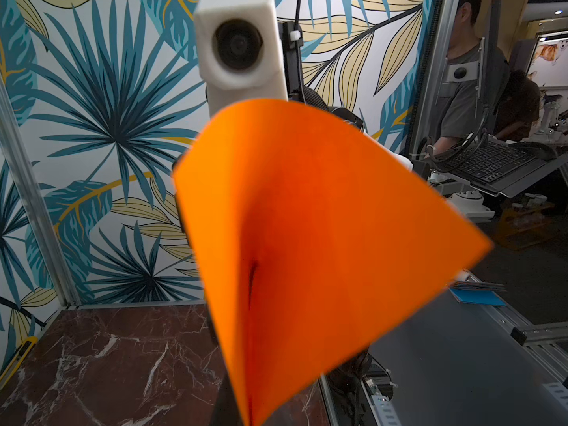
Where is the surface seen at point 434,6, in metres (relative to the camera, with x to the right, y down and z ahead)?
(0.334, -0.437, 0.637)

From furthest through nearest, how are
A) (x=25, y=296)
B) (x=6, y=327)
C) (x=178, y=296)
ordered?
1. (x=178, y=296)
2. (x=25, y=296)
3. (x=6, y=327)

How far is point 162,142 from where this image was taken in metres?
0.641

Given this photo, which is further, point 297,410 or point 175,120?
point 175,120

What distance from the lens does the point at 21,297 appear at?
61.1 cm

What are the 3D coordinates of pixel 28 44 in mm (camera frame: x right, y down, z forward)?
(-571, -354, 507)

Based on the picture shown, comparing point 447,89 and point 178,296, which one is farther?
point 178,296

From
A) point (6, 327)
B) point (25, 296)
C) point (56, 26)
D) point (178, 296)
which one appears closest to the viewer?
point (56, 26)

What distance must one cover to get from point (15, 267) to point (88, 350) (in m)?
0.275

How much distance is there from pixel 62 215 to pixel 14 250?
0.434 feet

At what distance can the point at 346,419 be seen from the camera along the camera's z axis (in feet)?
1.797

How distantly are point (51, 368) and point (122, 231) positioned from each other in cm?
34.5

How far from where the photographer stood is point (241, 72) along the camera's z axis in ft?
0.384

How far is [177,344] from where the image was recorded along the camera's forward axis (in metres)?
0.661

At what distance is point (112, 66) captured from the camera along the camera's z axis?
55.3 centimetres

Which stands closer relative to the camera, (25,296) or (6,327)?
(6,327)

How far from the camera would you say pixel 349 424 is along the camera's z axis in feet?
1.774

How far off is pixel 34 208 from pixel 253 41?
850 mm

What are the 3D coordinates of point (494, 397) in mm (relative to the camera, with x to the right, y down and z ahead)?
(433, 358, 627)

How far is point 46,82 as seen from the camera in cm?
54.2

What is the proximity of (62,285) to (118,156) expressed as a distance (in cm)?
43.9

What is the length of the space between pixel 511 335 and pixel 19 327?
1.266 meters

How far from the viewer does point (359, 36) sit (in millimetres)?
631
